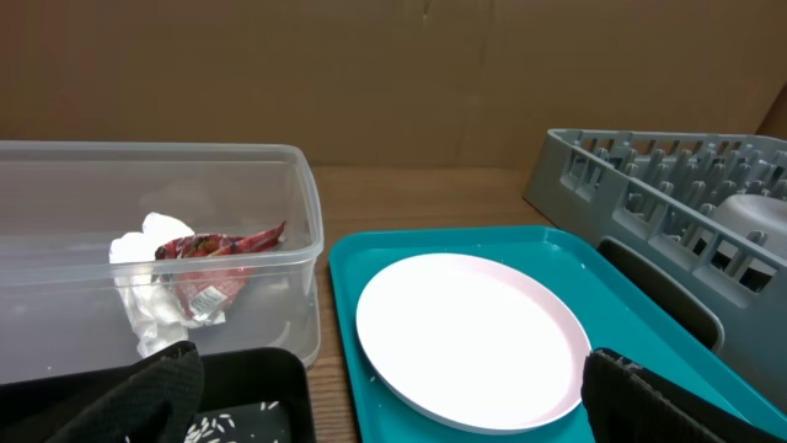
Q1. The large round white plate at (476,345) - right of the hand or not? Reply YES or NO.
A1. YES

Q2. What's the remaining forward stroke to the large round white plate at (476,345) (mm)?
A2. approximately 174 millimeters

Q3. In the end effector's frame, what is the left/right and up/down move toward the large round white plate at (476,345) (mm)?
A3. right 66 millimeters; down 157 millimeters

